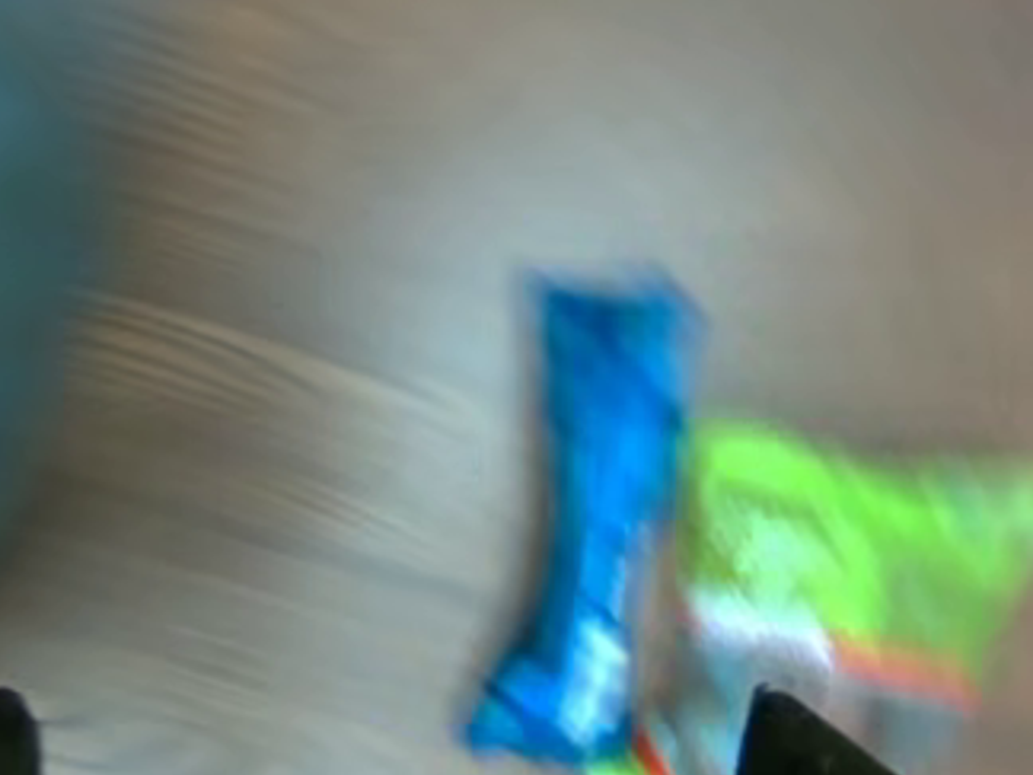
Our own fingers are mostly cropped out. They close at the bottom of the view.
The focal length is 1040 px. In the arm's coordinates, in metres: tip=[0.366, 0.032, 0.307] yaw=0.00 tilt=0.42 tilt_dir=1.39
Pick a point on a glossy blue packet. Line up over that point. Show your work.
Glossy blue packet: at (620, 333)
Spot straight below the gripper: (312, 433)
Error right in the image: about 0.115 m
Error up in the image: about 0.041 m
Image right, in the arm's axes = (cos(yaw), sin(yaw)) = (cos(0.00), sin(0.00)) = (1.000, 0.000)
Image up, in the arm's axes = (-sin(yaw), cos(yaw)) = (0.000, 1.000)
Move = error right * image right + error up * image up = 0.115 * (1.000, 0.000) + 0.041 * (0.000, 1.000) = (0.115, 0.041) m
Target = tip + move = (0.366, 0.032) + (0.115, 0.041) = (0.481, 0.073) m
Distance to move = sqrt(0.115^2 + 0.041^2) = 0.122 m
Lined up to begin with (within 0.02 m)? 0.122 >= 0.02, so no
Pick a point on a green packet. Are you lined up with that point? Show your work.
Green packet: at (862, 559)
Spot straight below the gripper: (312, 433)
Error right in the image: about 0.207 m
Error up in the image: about -0.044 m
Image right, in the arm's axes = (cos(yaw), sin(yaw)) = (cos(0.00), sin(0.00)) = (1.000, 0.000)
Image up, in the arm's axes = (-sin(yaw), cos(yaw)) = (0.000, 1.000)
Move = error right * image right + error up * image up = 0.207 * (1.000, 0.000) + (-0.044) * (0.000, 1.000) = (0.207, -0.044) m
Target = tip + move = (0.366, 0.032) + (0.207, -0.044) = (0.573, -0.012) m
Distance to move = sqrt(0.207^2 + (-0.044)^2) = 0.212 m
Lined up (within 0.02 m)? 0.212 >= 0.02, so no
